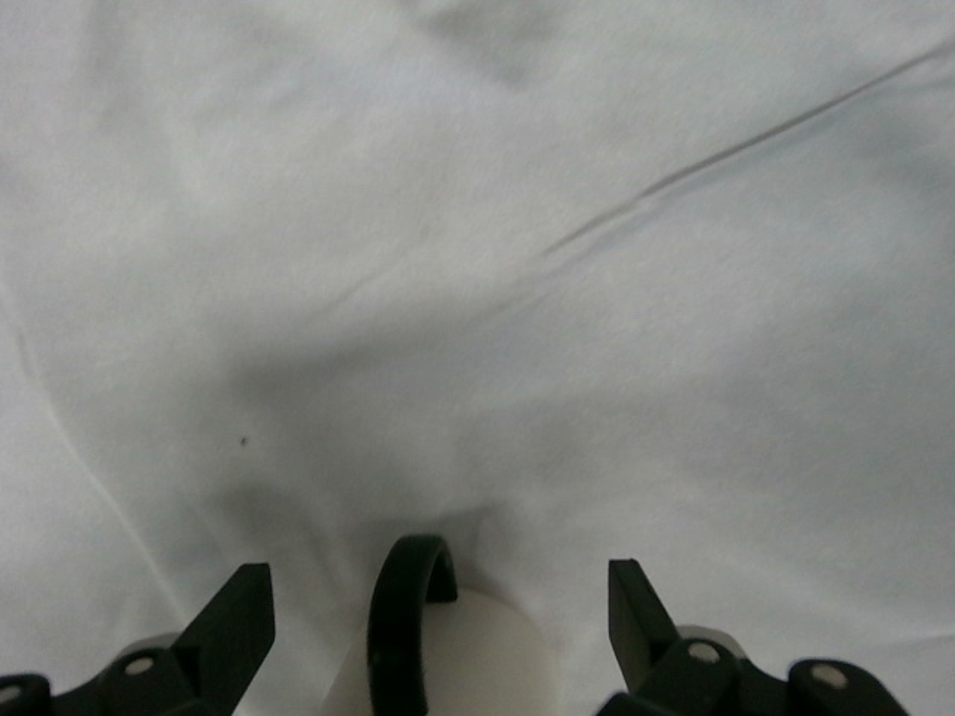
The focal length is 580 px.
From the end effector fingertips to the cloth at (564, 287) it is 102 millimetres.
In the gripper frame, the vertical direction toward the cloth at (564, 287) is up.
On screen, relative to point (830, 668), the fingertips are higher.
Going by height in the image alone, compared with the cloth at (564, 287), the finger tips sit lower.
